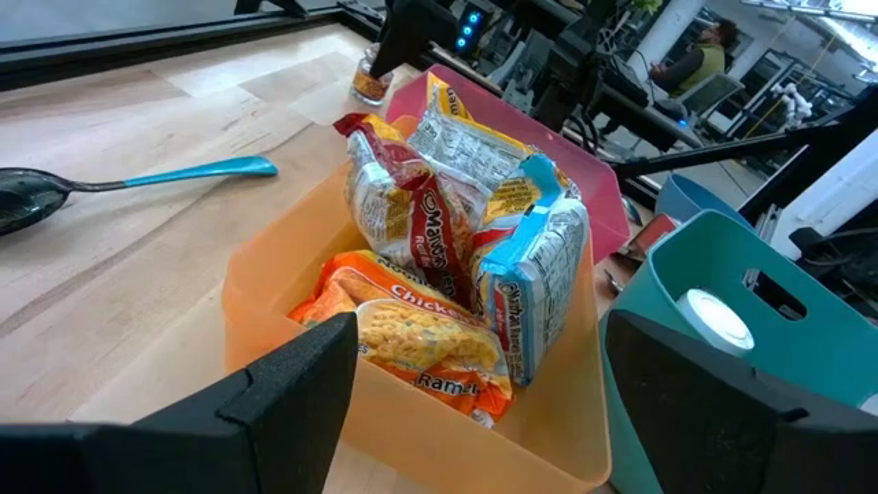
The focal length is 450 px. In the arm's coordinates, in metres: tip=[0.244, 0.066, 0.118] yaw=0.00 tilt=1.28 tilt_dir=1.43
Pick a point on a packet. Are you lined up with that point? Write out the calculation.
Packet: at (428, 342)
Where the gripper would land if lowered vertically: below the image
Error right in the image ≈ 0.021 m
Error up in the image ≈ 0.069 m
Image right, in the arm's axes = (cos(yaw), sin(yaw)) = (cos(0.00), sin(0.00)) = (1.000, 0.000)
Image up, in the arm's axes = (-sin(yaw), cos(yaw)) = (0.000, 1.000)
Move = error right × image right + error up × image up = 0.021 × (1.000, 0.000) + 0.069 × (0.000, 1.000) = (0.021, 0.069) m
Target = tip + move = (0.244, 0.066) + (0.021, 0.069) = (0.265, 0.135) m
Length of the move = √(0.021² + 0.069²) = 0.072 m
Lined up (within 0.02 m)? 0.072 ≥ 0.02, so no
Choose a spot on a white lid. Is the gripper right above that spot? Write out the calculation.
White lid: at (708, 314)
Where the gripper would land if lowered vertically: below the image
Error right in the image ≈ 0.172 m
Error up in the image ≈ 0.103 m
Image right, in the arm's axes = (cos(yaw), sin(yaw)) = (cos(0.00), sin(0.00)) = (1.000, 0.000)
Image up, in the arm's axes = (-sin(yaw), cos(yaw)) = (0.000, 1.000)
Move = error right × image right + error up × image up = 0.172 × (1.000, 0.000) + 0.103 × (0.000, 1.000) = (0.172, 0.103) m
Target = tip + move = (0.244, 0.066) + (0.172, 0.103) = (0.416, 0.169) m
Length of the move = √(0.172² + 0.103²) = 0.200 m
Lined up (within 0.02 m)? 0.200 ≥ 0.02, so no
